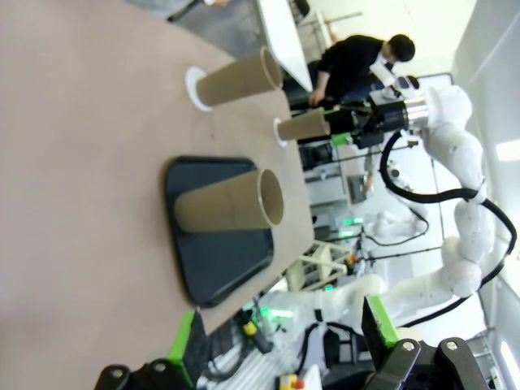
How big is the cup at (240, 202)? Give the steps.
Real size ~ 16.9 cm
Edge pixels: (175, 213), (282, 196)
Size in pixels = sqrt((282 - 175)**2 + (213 - 196)**2) = 108 px
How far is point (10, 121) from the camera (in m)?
0.23
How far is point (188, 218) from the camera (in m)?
0.44
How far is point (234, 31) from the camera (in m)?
2.53
